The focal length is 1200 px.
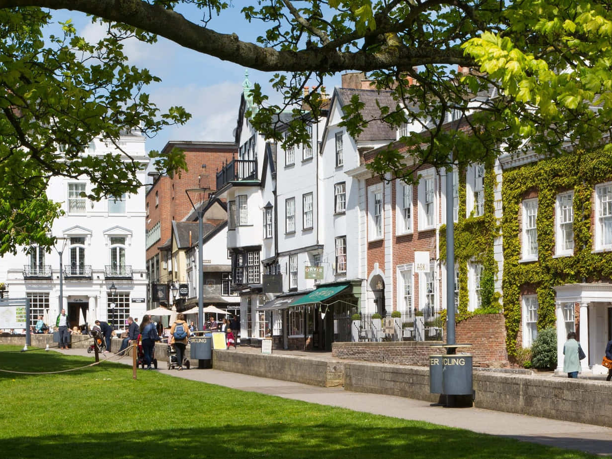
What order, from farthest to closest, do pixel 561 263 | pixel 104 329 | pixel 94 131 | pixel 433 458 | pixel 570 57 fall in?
pixel 104 329 > pixel 561 263 > pixel 94 131 > pixel 433 458 > pixel 570 57

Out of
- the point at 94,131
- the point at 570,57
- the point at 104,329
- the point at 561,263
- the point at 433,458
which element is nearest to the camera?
the point at 570,57

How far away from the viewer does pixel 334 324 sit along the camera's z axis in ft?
176

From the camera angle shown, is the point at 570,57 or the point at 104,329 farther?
the point at 104,329

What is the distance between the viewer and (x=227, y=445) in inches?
555

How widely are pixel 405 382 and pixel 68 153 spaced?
32.6ft

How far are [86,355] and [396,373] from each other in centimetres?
2884

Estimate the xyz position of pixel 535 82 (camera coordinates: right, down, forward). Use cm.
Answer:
(166, -106, 861)

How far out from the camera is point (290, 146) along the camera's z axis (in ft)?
46.1

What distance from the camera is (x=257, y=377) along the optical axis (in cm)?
3270

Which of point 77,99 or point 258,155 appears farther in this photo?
point 258,155

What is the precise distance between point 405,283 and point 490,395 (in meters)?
26.6

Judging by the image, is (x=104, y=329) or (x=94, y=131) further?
(x=104, y=329)

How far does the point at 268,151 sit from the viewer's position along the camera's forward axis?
6307 cm

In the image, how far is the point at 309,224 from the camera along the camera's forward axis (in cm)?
5710

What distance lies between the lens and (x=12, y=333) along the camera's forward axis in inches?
2952

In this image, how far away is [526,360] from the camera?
37.0m

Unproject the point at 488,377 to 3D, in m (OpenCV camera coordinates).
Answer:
(3.11, 2.52, 20.28)

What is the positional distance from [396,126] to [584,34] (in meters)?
5.04

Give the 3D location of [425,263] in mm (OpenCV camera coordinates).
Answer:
(4209, 1202, 41990)

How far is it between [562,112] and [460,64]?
166 cm

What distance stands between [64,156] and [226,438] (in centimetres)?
488

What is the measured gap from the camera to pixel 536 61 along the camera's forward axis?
8542mm
